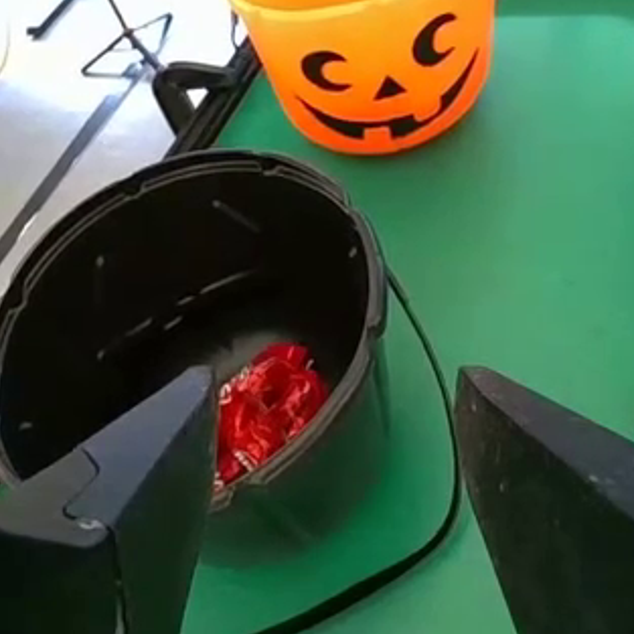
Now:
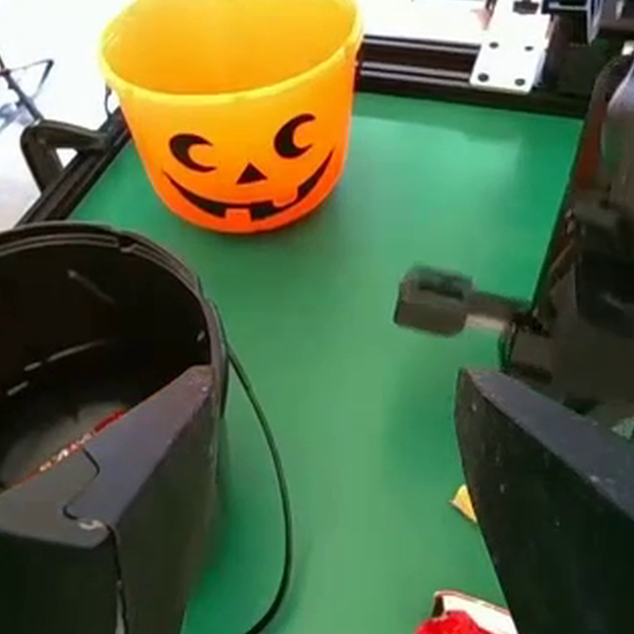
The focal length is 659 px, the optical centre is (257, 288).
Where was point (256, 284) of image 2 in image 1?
[401, 205]
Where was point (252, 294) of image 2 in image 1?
[397, 215]
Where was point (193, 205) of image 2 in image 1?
[330, 129]
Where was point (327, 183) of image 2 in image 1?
[471, 89]
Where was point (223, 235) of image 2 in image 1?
[363, 158]
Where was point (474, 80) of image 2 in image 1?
out of view
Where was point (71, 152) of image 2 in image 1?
[202, 92]
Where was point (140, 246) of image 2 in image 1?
[284, 166]
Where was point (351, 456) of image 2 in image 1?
[517, 375]
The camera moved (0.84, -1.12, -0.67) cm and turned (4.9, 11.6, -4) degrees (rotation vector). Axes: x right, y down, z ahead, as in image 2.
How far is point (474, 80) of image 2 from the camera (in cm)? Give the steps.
In image 1: out of view, so can't triangulate
Depth by eye ~ 55.5 cm
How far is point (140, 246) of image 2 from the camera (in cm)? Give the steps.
In image 1: (284, 166)
Lens distortion: small
Corrected for the turn = (284, 166) rotated by (-4.9, -11.6, 4) degrees = (157, 220)
Shift in y = 220 - 246 = -26 px
Pixels from centre = 220 - 288 = -68 px
Depth = (focal length * move down - pixels from centre * move ahead) / shift = (659 * (-1.12) - (-68) * (-0.67)) / (-26) = (-738.08 - 45.56) / (-26) = -783.64 / (-26) = 30.1 cm
